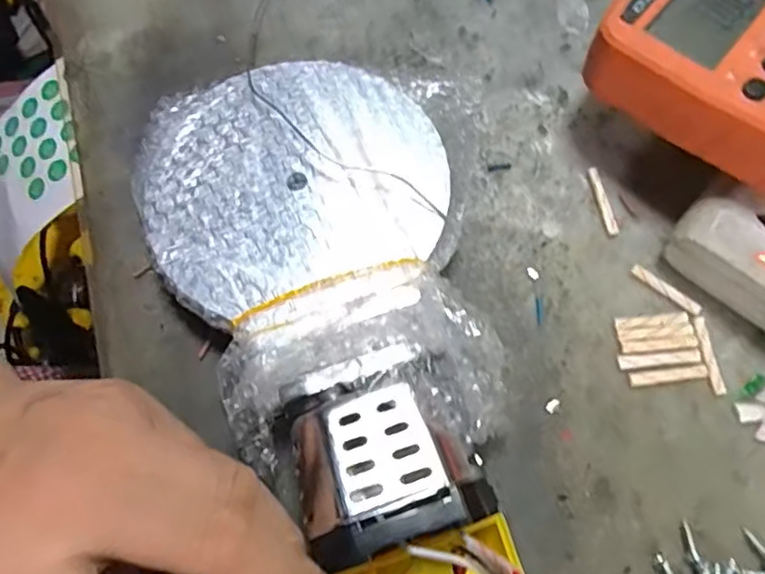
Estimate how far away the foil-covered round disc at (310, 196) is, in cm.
24.4
